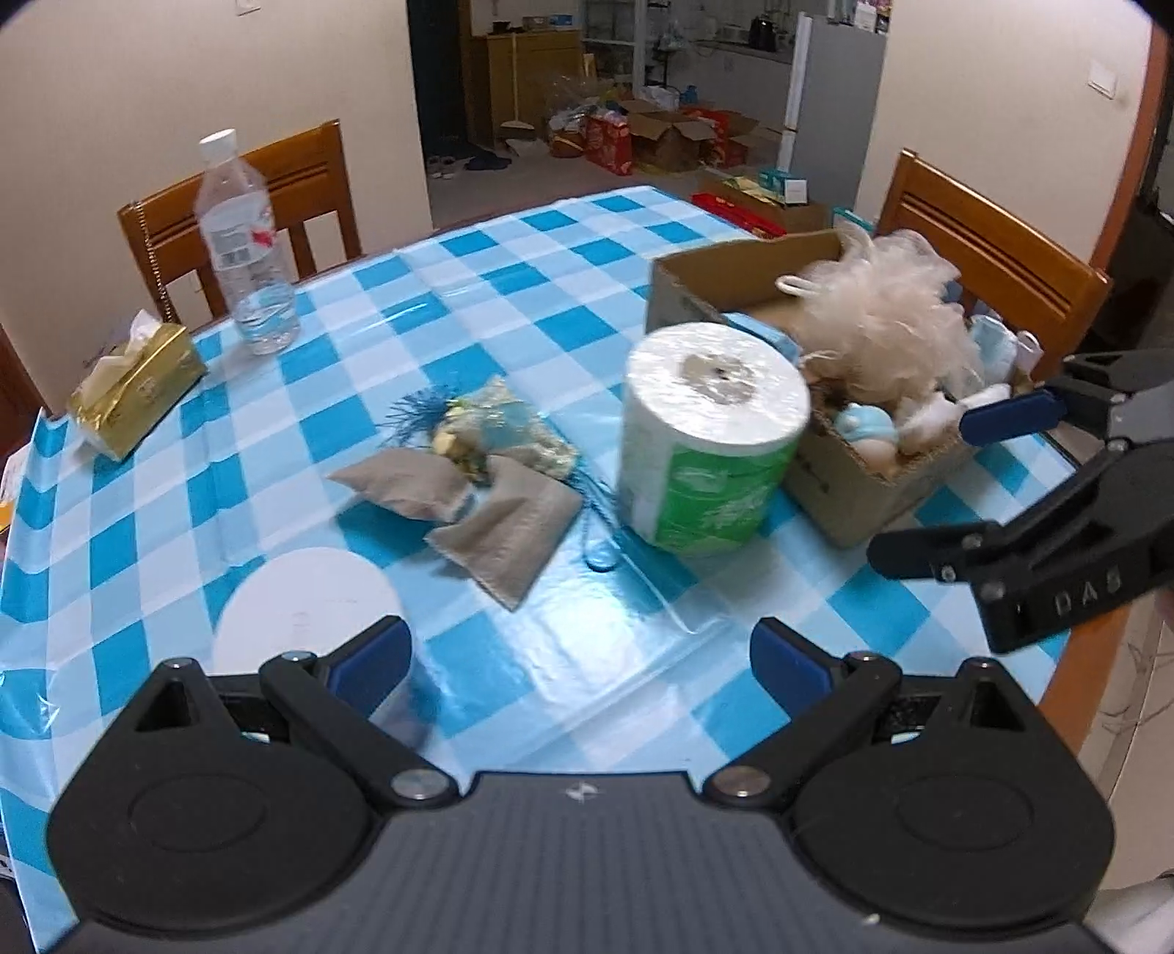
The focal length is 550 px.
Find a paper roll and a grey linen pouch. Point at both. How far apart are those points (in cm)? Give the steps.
Paper roll: at (715, 409), depth ~ 26.5 cm
Grey linen pouch: at (511, 534), depth ~ 31.3 cm
Offset across the image ~ 12.5 cm
Depth offset = 31.3 - 26.5 = 4.8 cm
Distance = sqrt(offset across the image**2 + depth offset**2) = sqrt(12.5**2 + 4.8**2) = 13.4 cm
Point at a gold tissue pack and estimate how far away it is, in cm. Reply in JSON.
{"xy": [132, 385], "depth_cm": 36.7}
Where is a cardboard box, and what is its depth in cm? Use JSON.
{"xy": [829, 481], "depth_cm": 31.0}
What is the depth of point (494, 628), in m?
0.298
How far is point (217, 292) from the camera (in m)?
0.728
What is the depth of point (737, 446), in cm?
25.1
